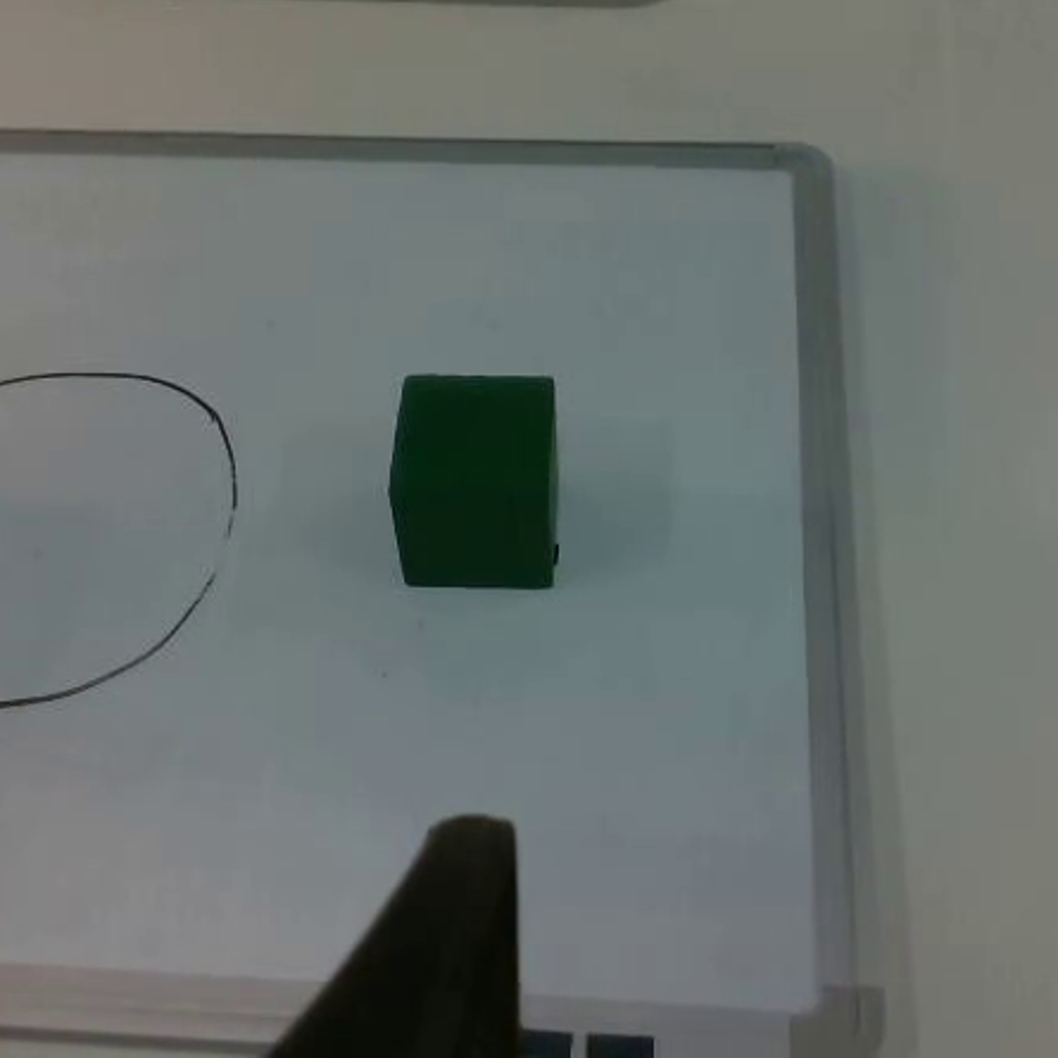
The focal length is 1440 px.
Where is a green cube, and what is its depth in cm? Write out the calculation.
Location: (479, 483)
Edge pixels: (473, 376), (473, 588)
Span in the image = 588 - 376 = 212 px
Physical span: about 6.8 cm
Depth = focal length * physical span / span in the image = 1440 * 6.8 / 212 = 46.2 cm
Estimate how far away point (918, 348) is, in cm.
53.6
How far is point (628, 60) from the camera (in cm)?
66.8
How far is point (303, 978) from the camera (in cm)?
38.8
